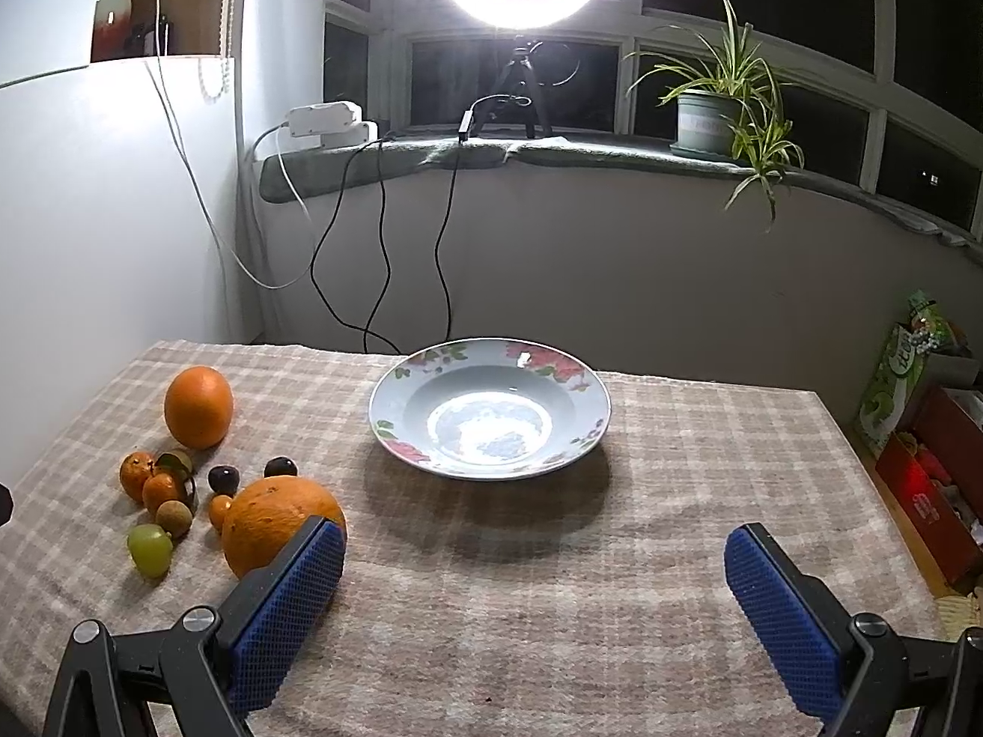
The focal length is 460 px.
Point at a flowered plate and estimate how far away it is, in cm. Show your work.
Location: (480, 407)
Edge pixels: (369, 409), (610, 409)
Size in pixels = 610 - 369 = 241 px
Physical size ≈ 17.7 cm
Depth = focal length × physical size / size in pixels = 460 × 17.7 / 241 = 33.8 cm
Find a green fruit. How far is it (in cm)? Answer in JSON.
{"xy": [151, 549], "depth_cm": 20.0}
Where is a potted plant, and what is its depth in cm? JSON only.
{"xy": [713, 93], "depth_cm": 54.7}
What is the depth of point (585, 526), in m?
0.283
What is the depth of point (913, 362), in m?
0.602
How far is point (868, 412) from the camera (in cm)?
73.8
